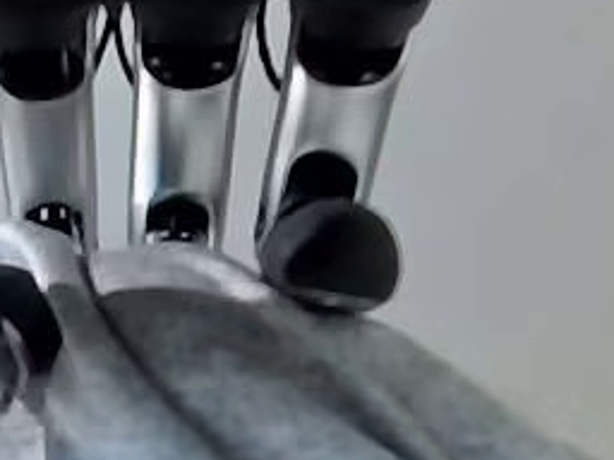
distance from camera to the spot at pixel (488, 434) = 4.8 inches
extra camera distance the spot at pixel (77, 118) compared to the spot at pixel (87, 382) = 1.3 inches
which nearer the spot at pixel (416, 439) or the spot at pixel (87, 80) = the spot at pixel (416, 439)
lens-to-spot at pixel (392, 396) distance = 4.8 inches
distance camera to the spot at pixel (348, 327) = 5.2 inches
